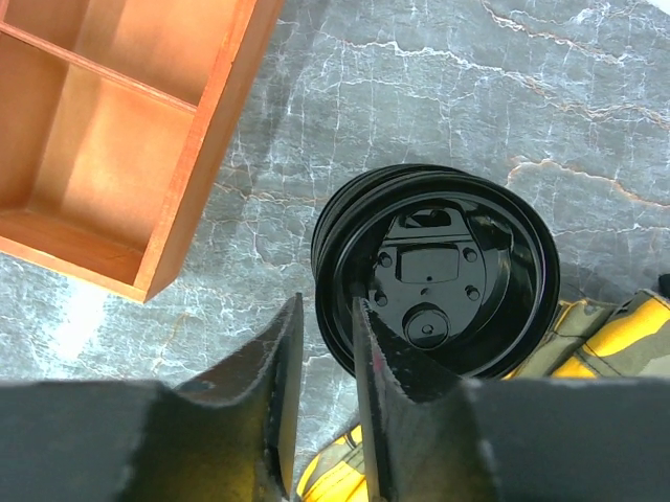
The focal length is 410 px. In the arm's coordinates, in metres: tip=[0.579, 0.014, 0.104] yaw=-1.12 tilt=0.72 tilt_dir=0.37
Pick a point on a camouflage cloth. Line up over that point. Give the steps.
Camouflage cloth: pixel (594, 339)
Going straight down, the gripper lands at: (326, 301)
Gap right in the image ≈ 0.138 m
Gap up in the image ≈ -0.032 m
Image right, in the arm's axes = (cos(yaw), sin(yaw)) = (cos(-1.12), sin(-1.12)) = (0.436, -0.900)
Image up, in the arm's axes = (-sin(yaw), cos(yaw)) = (0.900, 0.436)
Move = gap right × image right + gap up × image up = 0.138 × (0.436, -0.900) + (-0.032) × (0.900, 0.436) = (0.031, -0.138) m
Goal = tip + move = (0.579, 0.014) + (0.031, -0.138) = (0.610, -0.124) m
Length of the move = √(0.031² + (-0.138)²) = 0.141 m
Lined up already (within 0.02 m)? 0.141 ≥ 0.02, so no
